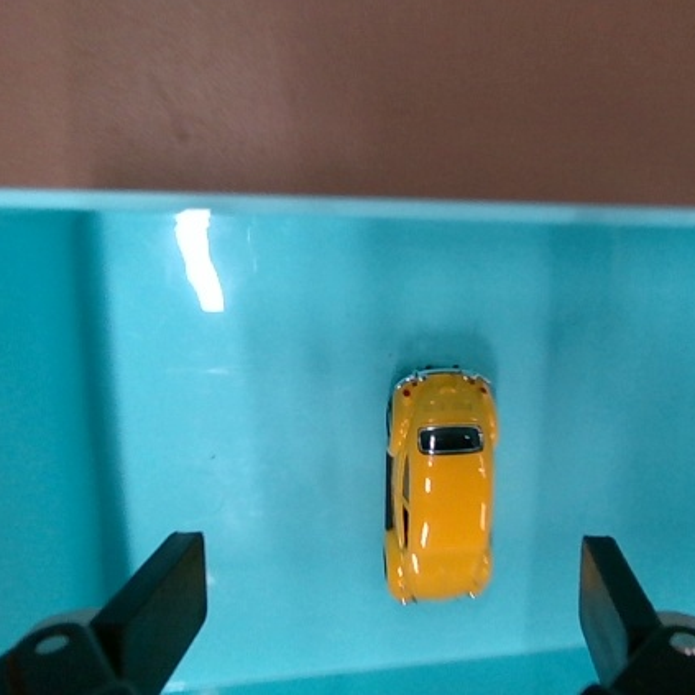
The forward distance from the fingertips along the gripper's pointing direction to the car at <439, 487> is 8.1 cm.
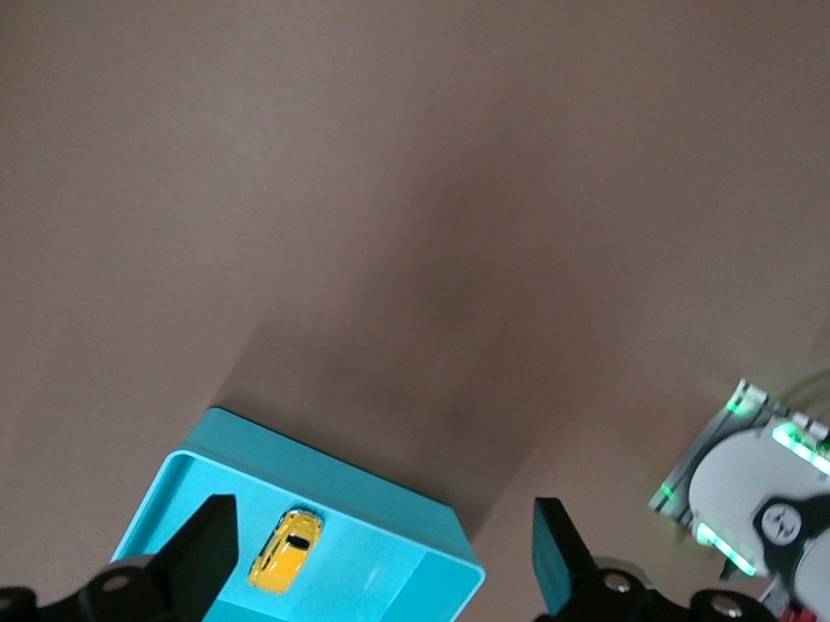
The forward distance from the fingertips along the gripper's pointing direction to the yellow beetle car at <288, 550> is 35.7 cm.
